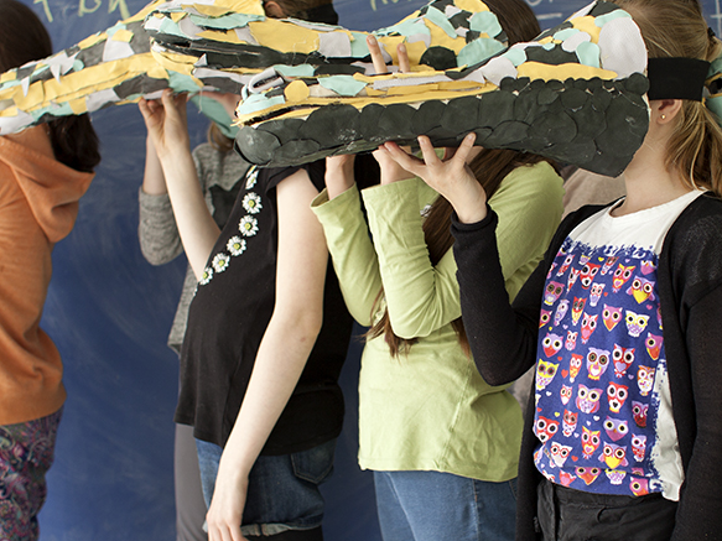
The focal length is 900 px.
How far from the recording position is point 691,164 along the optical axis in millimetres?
1054

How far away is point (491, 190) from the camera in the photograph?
1.25m

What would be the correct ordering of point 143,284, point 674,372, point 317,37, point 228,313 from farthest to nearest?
point 143,284
point 228,313
point 317,37
point 674,372

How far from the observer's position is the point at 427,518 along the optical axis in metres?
1.24

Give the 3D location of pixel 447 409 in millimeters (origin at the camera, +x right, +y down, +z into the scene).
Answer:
(120, 191, 1235)

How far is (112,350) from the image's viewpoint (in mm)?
2104

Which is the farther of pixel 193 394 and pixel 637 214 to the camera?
pixel 193 394

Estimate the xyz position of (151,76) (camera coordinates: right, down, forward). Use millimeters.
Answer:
(-326, -306, 1455)

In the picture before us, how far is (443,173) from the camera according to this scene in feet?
3.41

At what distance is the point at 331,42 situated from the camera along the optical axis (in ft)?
3.67

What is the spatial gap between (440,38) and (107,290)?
1235 mm

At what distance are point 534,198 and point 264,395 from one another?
48cm

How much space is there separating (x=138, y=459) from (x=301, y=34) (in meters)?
1.29

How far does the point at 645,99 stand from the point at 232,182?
106cm

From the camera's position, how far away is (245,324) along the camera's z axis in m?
1.38

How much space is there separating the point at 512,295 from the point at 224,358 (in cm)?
45

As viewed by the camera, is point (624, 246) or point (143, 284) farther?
point (143, 284)

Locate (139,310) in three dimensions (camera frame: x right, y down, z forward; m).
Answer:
(-0.50, 0.09, 2.10)

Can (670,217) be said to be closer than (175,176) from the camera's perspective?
Yes

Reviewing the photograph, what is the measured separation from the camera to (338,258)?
1263 mm

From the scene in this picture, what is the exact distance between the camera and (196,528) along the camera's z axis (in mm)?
1895

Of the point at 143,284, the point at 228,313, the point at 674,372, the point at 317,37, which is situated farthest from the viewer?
the point at 143,284

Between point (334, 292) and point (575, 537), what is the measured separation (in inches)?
21.6
